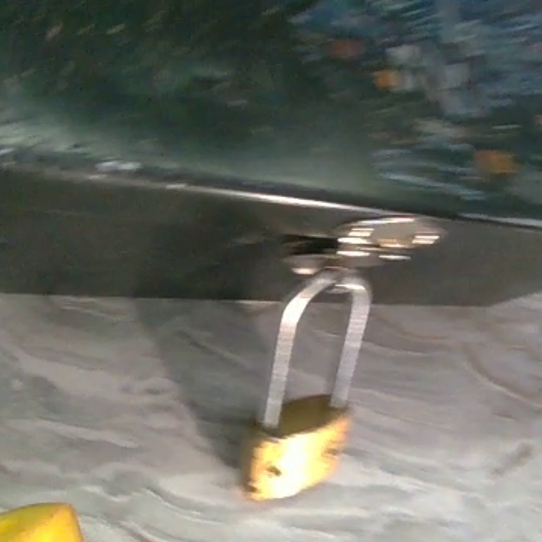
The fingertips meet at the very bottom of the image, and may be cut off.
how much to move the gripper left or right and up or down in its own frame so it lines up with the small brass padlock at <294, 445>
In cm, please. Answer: left 1 cm, down 3 cm
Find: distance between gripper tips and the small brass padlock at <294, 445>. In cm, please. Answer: 7 cm
